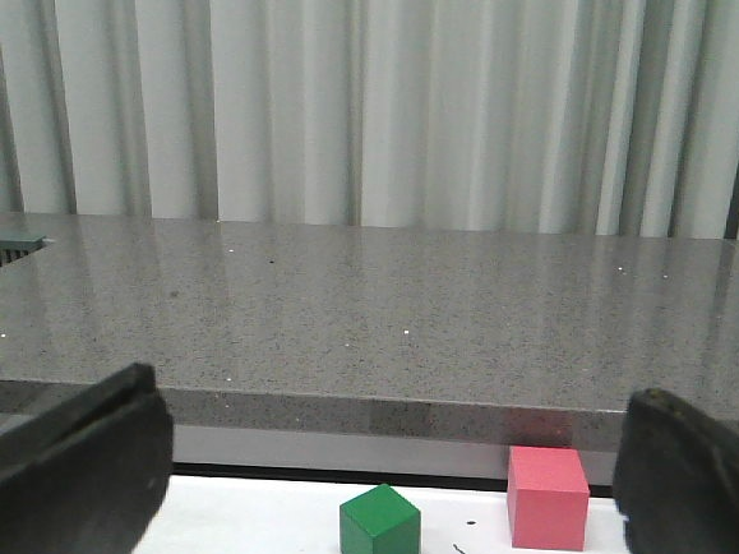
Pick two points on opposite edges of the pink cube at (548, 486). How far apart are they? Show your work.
Physical size: about 8.2 cm
Edges: (545, 547), (550, 448)
Apparent size = sqrt((550 - 545)^2 + (547 - 448)^2) = 99 px
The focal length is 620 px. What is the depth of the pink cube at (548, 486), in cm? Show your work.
Depth = focal length * physical size / apparent size = 620 * 8.2 / 99 = 51.4 cm
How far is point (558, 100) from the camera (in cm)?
108.7
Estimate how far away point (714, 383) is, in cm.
62.2
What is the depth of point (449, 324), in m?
0.748
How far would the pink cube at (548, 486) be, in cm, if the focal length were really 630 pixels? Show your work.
Depth = focal length * physical size / apparent size = 630 * 8.2 / 99 = 52.2 cm
